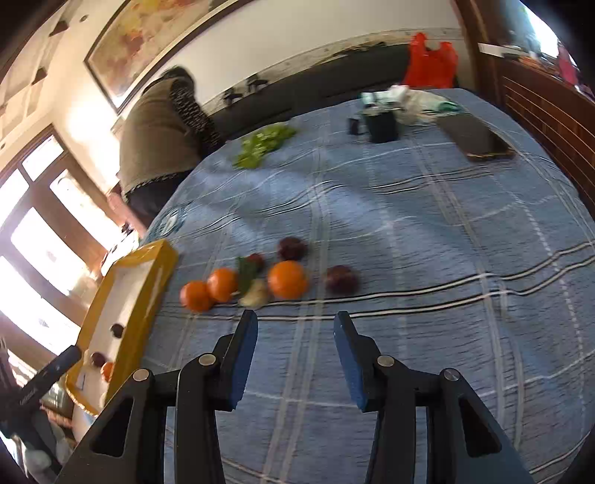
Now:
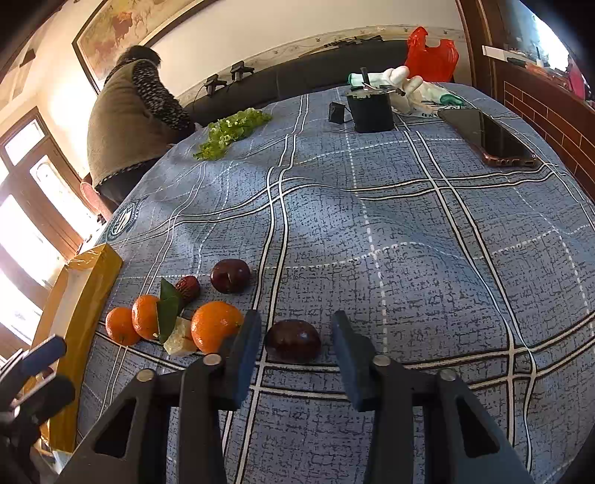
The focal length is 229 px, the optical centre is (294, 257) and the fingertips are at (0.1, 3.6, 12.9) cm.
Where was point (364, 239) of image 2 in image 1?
[381, 218]
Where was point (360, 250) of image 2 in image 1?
[379, 225]
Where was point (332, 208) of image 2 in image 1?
[358, 200]
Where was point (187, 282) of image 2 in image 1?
[254, 257]
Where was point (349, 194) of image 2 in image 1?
[369, 190]
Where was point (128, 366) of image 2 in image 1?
[200, 329]
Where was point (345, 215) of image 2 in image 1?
[367, 203]
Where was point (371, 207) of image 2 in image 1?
[385, 197]
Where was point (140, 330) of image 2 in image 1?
[217, 295]
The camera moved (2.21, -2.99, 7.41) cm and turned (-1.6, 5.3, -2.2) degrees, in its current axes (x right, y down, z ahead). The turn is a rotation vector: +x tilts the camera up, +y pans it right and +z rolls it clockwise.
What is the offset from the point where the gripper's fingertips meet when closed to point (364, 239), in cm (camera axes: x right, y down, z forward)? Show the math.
Match in image 1: (381, 218)
Lens distortion: too large to triangulate
Estimated depth ≈ 13.9 cm
Right of the camera ≈ 4.4 cm
Down from the camera ≈ -1.1 cm
Offset = (right, down, depth) - fingertips = (4.4, -1.1, 13.9) - (0.1, 3.6, 12.9) = (4.3, -4.7, 1.0) cm
Between the fingers? no
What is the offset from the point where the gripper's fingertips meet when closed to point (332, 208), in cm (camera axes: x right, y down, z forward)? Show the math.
Match in image 1: (358, 200)
Lens distortion: too large to triangulate
Estimated depth ≈ 16.0 cm
Right of the camera = (x - centre x) × depth / focal length = (332 - 294) × 16.0 / 229 = 2.7 cm
Down from the camera = (y - centre y) × depth / focal length = (208 - 257) × 16.0 / 229 = -3.4 cm
Offset = (right, down, depth) - fingertips = (2.7, -3.4, 16.0) - (0.1, 3.6, 12.9) = (2.6, -7.0, 3.1) cm
Between the fingers? no
